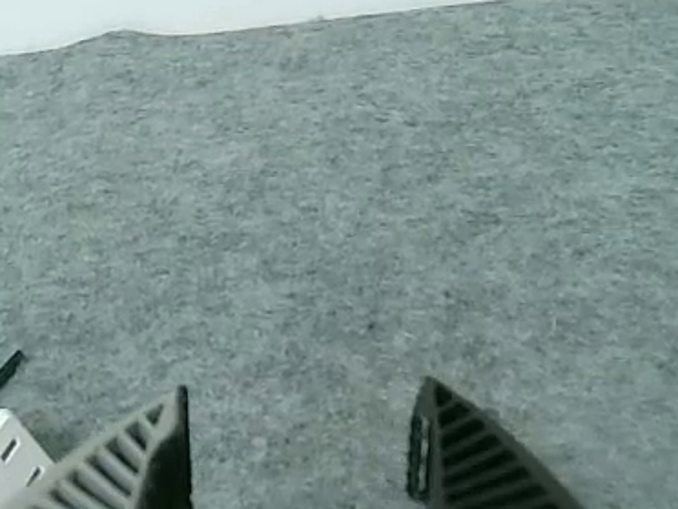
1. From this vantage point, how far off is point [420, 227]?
Point [420, 227] sits about 30.7 cm away.
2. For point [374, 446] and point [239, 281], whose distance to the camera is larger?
The more distant is point [239, 281].
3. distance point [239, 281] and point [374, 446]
They're about 8.4 cm apart.
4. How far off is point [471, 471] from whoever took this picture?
10.5 cm or so.
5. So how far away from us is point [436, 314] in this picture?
Estimated at 27.3 cm.
